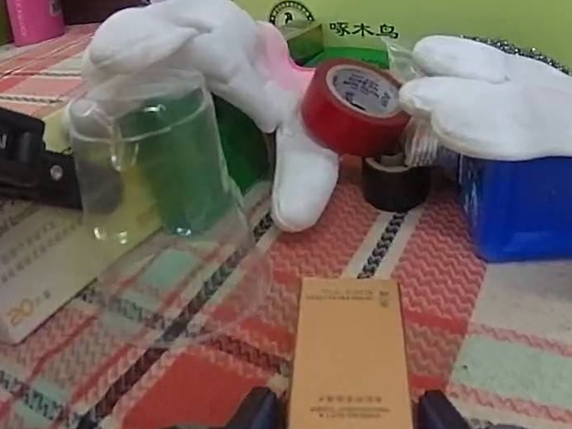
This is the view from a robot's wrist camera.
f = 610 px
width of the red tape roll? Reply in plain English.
The red tape roll has a width of 4.4 cm.
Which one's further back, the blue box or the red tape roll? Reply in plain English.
Between the blue box and the red tape roll, the more distant from the lens is the red tape roll.
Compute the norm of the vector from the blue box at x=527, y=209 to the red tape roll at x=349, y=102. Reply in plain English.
The estimated distance from the red tape roll at x=349, y=102 to the blue box at x=527, y=209 is 8.7 cm.
